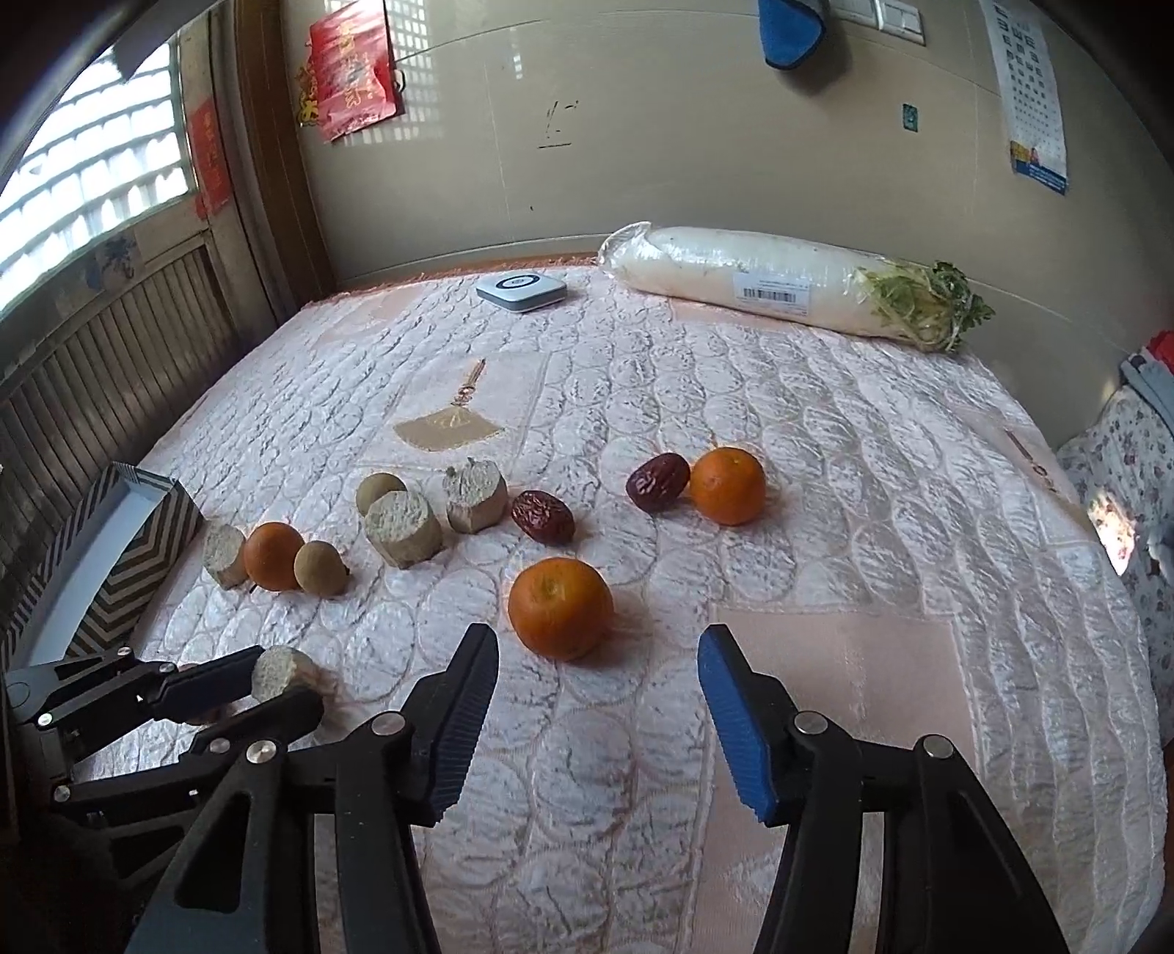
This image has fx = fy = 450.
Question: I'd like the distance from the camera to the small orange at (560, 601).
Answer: Around 14 cm

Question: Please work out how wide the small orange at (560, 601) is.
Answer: Around 3 cm

